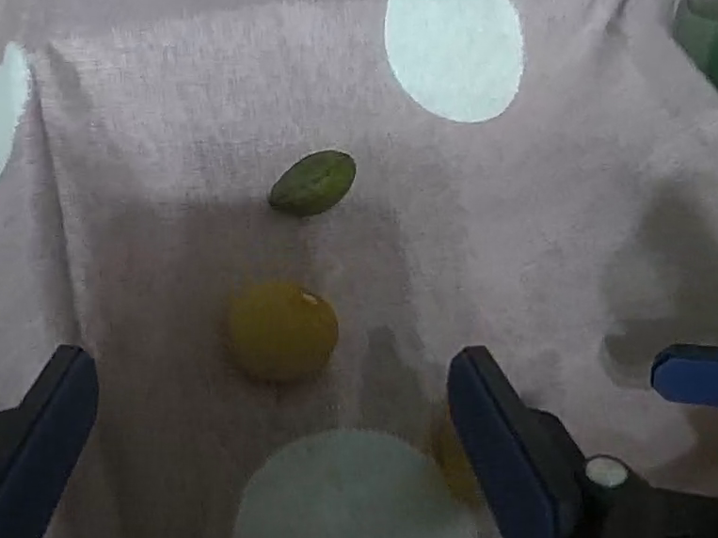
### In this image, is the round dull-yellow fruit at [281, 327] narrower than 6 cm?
Yes.

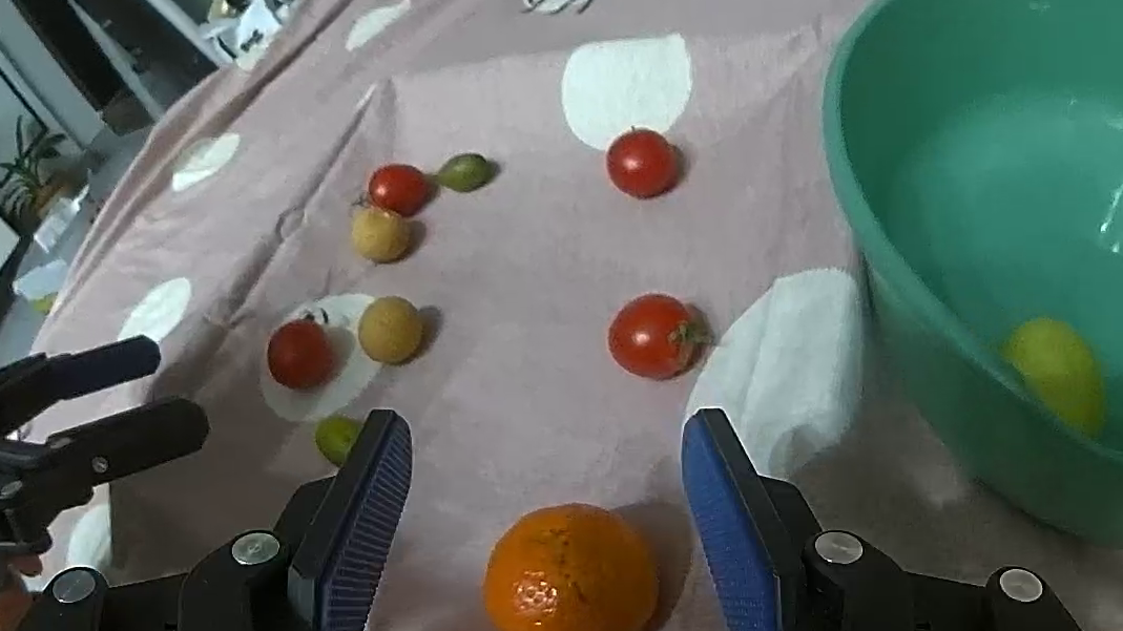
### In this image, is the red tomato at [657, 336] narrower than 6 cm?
Yes.

